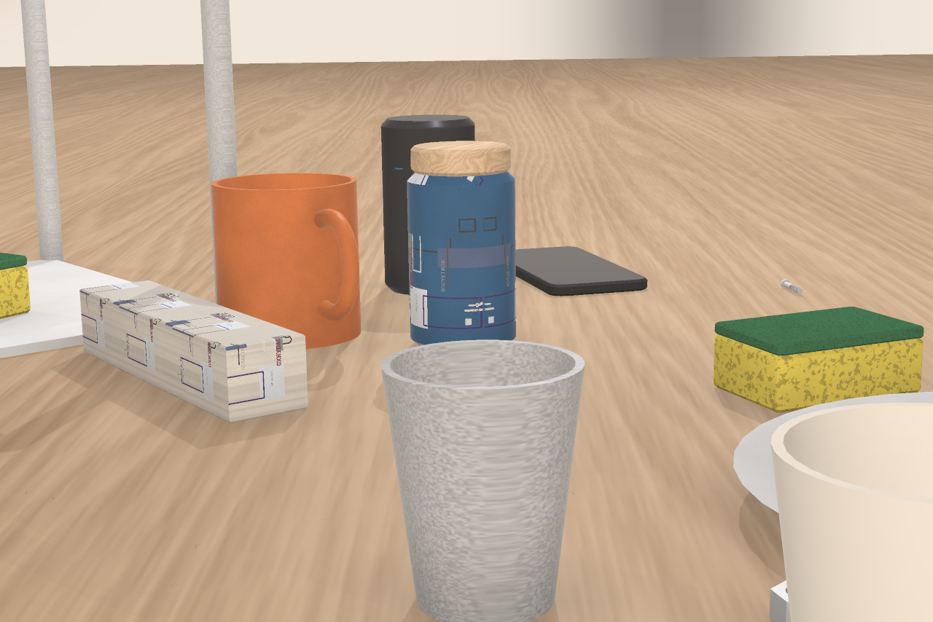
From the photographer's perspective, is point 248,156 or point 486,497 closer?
point 486,497

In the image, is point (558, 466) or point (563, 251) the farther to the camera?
point (563, 251)

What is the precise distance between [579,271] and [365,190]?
0.585 meters

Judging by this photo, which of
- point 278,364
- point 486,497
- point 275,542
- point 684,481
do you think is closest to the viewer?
point 486,497

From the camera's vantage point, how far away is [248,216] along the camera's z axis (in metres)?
0.854

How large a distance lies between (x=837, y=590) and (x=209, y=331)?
462 mm

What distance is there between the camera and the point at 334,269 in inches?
34.29

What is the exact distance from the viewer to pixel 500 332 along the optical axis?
0.848m

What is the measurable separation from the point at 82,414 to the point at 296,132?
5.419 feet

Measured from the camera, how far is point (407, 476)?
476mm

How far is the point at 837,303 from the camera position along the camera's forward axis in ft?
3.210

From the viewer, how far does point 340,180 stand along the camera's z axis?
3.007ft

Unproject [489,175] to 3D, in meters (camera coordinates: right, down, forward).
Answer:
(0.013, -0.077, 0.831)

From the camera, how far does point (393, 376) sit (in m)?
0.468

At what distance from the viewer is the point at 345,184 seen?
87.1cm

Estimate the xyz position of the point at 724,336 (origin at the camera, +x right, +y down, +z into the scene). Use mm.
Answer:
(134, 13, 757)

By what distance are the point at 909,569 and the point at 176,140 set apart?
2.005 meters
